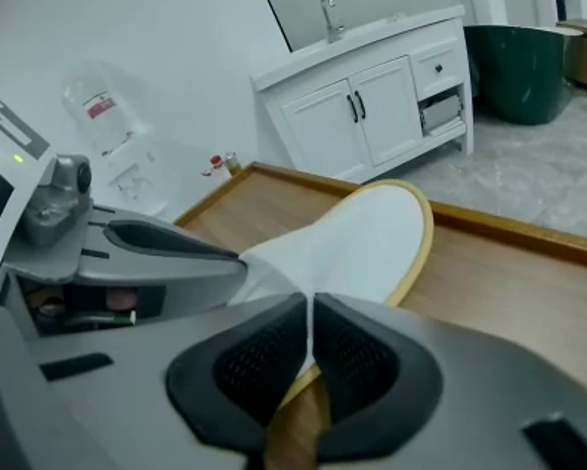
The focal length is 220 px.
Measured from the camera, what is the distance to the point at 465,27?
2.001 ft

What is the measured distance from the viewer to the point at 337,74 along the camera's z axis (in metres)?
0.676

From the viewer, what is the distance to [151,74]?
0.934 metres

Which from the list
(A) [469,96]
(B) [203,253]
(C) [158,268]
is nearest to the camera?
(C) [158,268]

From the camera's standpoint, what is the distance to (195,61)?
3.045ft

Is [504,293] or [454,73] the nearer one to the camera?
[504,293]

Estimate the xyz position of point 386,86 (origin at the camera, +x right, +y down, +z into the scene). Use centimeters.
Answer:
(37.5, -58.9, 71.9)

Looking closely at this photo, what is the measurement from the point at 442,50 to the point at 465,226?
40.00 inches

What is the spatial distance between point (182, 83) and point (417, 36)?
121.1 centimetres

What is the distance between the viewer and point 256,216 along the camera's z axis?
0.284 meters

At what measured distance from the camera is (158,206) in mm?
1206

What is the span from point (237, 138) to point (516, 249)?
1.375m

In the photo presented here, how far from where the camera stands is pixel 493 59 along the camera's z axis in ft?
2.249

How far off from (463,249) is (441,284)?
33mm

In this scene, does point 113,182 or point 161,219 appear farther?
point 161,219

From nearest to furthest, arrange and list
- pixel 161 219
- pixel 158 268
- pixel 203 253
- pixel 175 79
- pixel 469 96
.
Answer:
pixel 158 268 < pixel 203 253 < pixel 469 96 < pixel 175 79 < pixel 161 219

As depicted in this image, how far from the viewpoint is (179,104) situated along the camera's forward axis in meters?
1.070

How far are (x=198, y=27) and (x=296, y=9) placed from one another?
55.7 centimetres

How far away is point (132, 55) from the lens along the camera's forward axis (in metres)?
0.841

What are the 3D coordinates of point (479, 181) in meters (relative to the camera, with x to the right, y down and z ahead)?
(0.899, -0.222, 0.846)

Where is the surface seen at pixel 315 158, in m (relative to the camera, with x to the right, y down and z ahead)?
(0.093, -0.324, 0.907)

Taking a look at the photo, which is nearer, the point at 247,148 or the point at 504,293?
the point at 504,293

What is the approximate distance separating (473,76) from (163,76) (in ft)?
6.231
